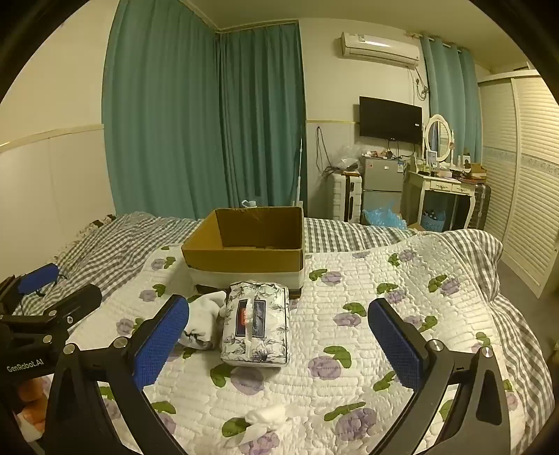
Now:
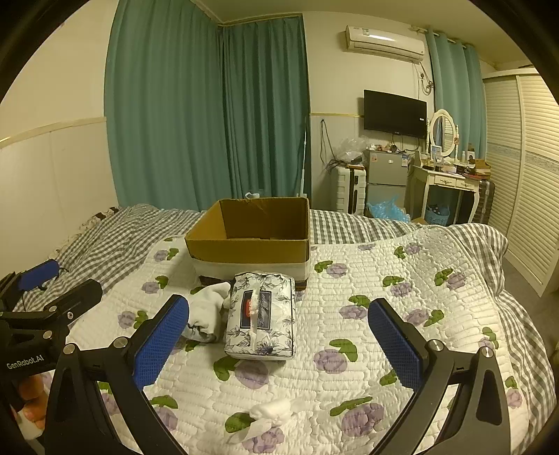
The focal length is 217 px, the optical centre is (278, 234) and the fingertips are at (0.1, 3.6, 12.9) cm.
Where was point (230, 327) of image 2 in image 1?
[225, 335]
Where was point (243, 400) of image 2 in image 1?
[239, 406]
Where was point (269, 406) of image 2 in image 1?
[264, 411]
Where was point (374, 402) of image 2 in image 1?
[367, 407]
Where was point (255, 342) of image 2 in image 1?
[250, 349]
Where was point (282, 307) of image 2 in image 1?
[276, 316]
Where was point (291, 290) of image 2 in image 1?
[285, 299]
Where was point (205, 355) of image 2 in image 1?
[202, 362]
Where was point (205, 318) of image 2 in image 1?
[201, 326]
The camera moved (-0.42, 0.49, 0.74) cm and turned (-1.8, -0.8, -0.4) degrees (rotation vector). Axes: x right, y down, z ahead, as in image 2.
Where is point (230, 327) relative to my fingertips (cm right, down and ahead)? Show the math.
Same point in image 1: (225, 335)
Lens distortion: too large to triangulate
Depth by eye ≈ 24.2 cm
Right of the camera ≈ -5.9 cm
Down from the camera ≈ 11.2 cm
Offset = (right, down, depth) - fingertips = (-5.9, 11.2, 24.2) - (0.1, 3.6, 12.9) = (-6.0, 7.6, 11.3) cm
If I closed now, would that point be between the fingertips? no
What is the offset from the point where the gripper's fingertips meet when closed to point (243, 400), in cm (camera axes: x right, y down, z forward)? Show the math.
Same point in image 1: (239, 406)
Lens distortion: too large to triangulate
Depth by eye ≈ 20.0 cm
Right of the camera ≈ -4.1 cm
Down from the camera ≈ 19.9 cm
Offset = (right, down, depth) - fingertips = (-4.1, 19.9, 20.0) - (0.1, 3.6, 12.9) = (-4.2, 16.3, 7.1) cm
If I closed now, would that point be between the fingertips? no
